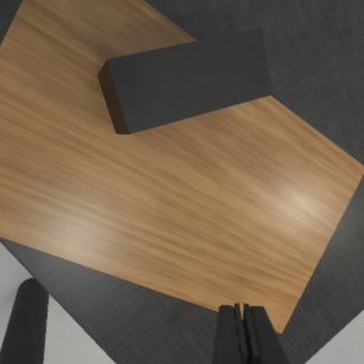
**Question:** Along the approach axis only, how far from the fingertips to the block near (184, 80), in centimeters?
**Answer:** approx. 15.8 centimeters

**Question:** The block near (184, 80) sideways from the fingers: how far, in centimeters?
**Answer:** left: 2.4 centimeters

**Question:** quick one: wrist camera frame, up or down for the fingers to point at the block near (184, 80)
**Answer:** up

